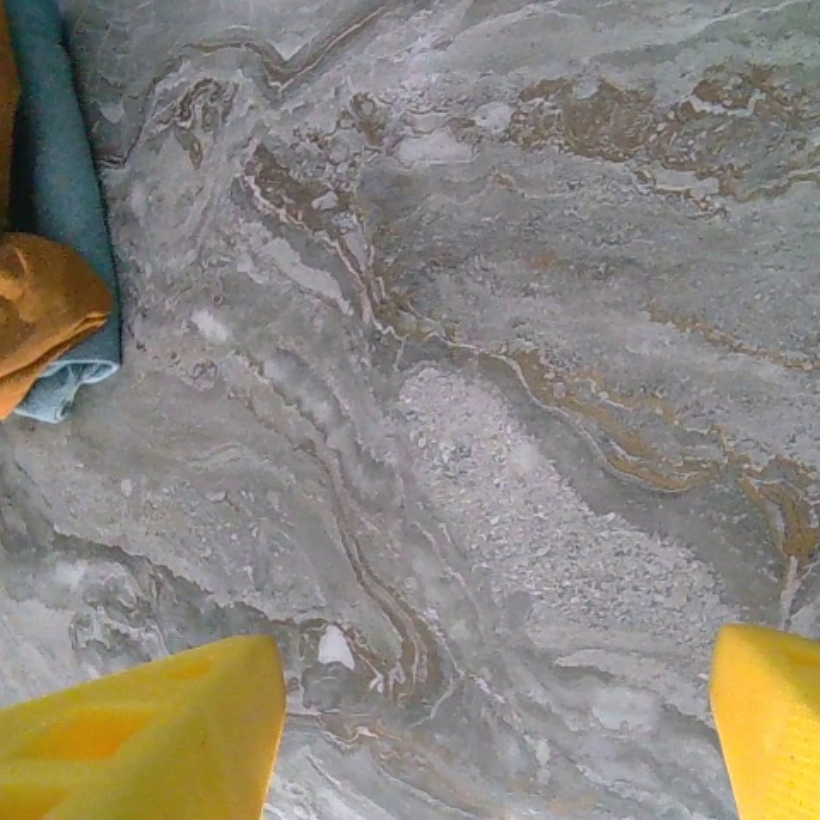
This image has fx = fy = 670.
[request] Estimate the distance from the fingertips to the tan cloth at (x=21, y=298). [centimeters]
[reply] 38.2
[request] Homework: in the wrist camera image, how far above or below the gripper axis is the light blue cloth at (x=55, y=188) (centimeters)? Positive means up.
[reply] 2.4
[request] how far sideways is the light blue cloth at (x=55, y=188) from the tool tip
[centimeters] Positive means right.
[reply] -26.0
[request] Please report the distance between the lens and the light blue cloth at (x=55, y=188). [centimeters]
[reply] 39.6
